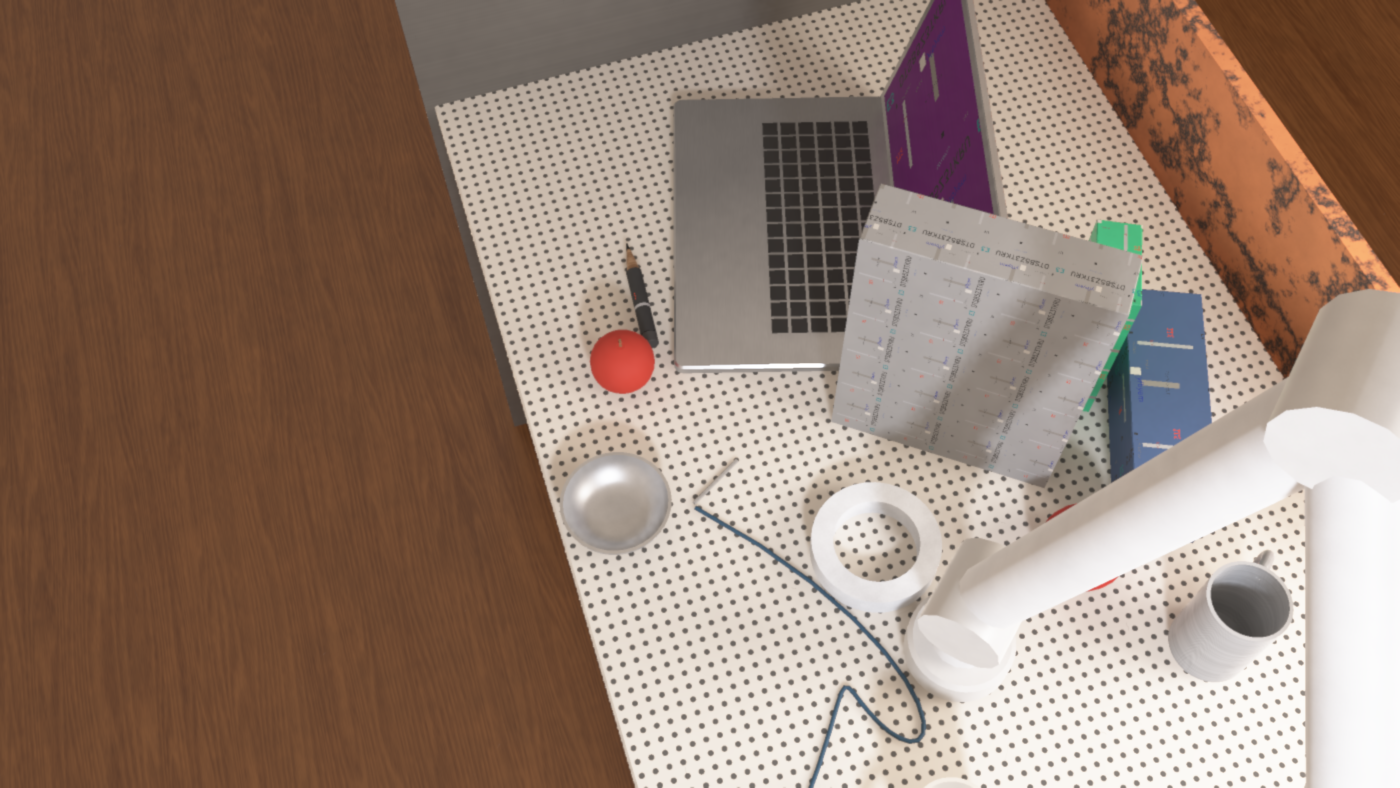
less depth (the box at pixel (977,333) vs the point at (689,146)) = box at pixel (977,333)
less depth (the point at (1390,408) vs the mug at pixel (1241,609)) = point at (1390,408)
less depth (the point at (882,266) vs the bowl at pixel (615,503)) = point at (882,266)
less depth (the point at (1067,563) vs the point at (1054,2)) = point at (1067,563)
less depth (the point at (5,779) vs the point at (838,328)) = point at (838,328)
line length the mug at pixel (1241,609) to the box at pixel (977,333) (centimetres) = 33.7
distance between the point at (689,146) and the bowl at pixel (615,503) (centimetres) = 41.3
